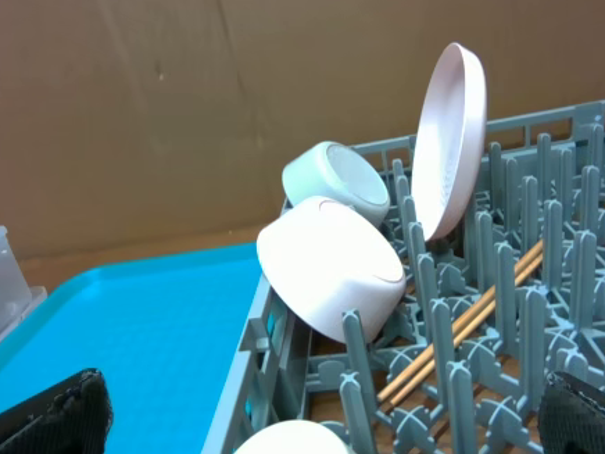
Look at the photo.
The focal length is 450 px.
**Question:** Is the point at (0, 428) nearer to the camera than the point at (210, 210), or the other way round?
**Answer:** The point at (0, 428)

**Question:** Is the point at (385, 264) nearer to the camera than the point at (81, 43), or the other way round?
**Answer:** The point at (385, 264)

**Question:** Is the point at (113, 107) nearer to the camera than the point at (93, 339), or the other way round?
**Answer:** The point at (93, 339)

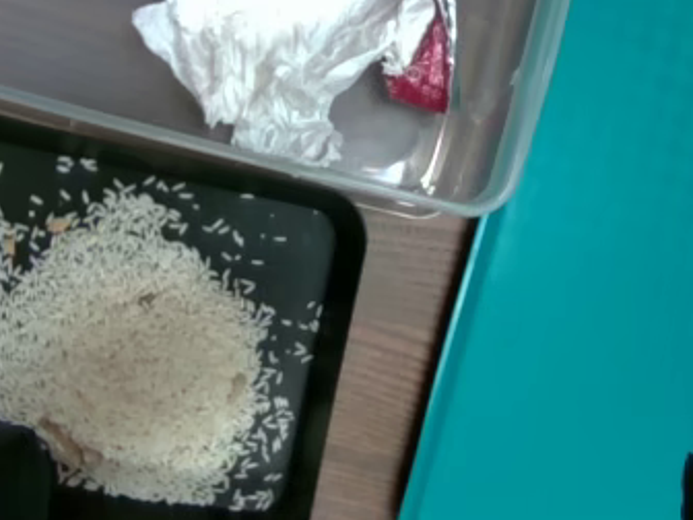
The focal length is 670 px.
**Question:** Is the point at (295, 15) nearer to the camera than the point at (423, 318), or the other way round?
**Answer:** The point at (295, 15)

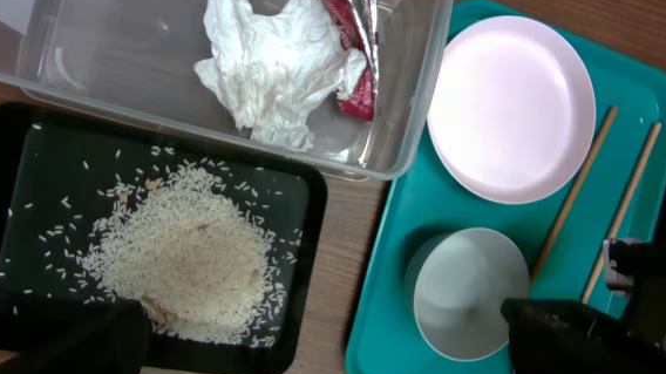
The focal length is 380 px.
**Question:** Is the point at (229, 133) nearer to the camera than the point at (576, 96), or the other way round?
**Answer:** The point at (229, 133)

